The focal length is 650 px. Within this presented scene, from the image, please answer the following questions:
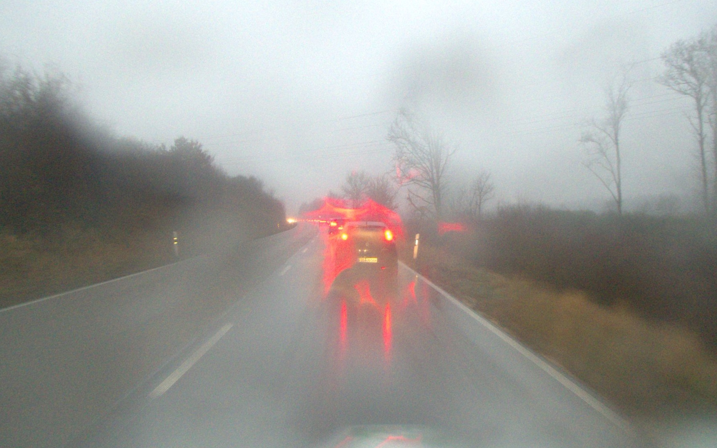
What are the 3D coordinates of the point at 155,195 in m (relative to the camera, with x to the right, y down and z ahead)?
(-11.41, -1.50, 36.86)

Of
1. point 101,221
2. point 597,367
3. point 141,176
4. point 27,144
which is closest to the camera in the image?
point 597,367

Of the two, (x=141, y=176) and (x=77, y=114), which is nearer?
(x=77, y=114)

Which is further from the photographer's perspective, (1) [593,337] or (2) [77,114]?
(2) [77,114]

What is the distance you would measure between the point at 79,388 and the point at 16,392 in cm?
52

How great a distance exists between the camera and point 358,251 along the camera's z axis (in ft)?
52.9

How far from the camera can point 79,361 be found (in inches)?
275

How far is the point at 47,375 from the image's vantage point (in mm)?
6338

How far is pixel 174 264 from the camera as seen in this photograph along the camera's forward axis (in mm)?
21465

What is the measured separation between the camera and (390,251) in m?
16.2

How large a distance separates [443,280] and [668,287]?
16.9 ft

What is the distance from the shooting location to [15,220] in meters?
20.5

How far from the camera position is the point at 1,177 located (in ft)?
65.8

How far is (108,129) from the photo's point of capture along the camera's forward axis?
27.4m

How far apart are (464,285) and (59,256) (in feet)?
42.8

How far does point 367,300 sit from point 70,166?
589 inches

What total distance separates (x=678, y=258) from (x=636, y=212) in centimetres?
3057

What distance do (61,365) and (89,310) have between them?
404cm

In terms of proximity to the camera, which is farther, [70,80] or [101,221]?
[101,221]

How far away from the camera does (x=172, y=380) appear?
6.26 meters

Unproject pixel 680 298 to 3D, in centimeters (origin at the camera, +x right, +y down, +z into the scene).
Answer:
(664, 146, 1338)

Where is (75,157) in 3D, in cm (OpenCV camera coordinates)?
(-1124, -252, 2604)

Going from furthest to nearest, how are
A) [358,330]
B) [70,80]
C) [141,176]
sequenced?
[141,176]
[70,80]
[358,330]
